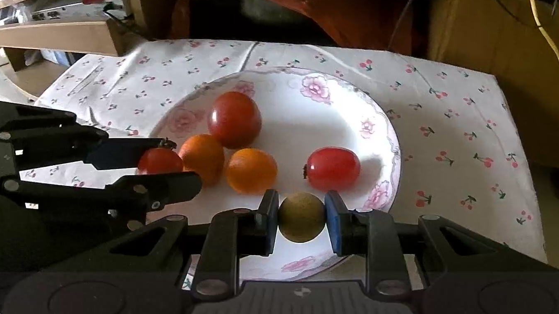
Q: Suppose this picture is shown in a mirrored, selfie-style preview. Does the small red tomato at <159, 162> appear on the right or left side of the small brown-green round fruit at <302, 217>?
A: Right
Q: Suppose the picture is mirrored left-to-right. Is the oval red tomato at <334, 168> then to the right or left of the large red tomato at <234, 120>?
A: Left
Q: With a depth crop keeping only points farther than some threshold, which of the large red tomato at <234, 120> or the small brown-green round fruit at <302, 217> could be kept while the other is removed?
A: The large red tomato
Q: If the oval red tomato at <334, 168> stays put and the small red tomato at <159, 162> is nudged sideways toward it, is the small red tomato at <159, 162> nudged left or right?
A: Right
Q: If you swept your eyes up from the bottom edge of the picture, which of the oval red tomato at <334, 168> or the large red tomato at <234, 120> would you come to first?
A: The oval red tomato
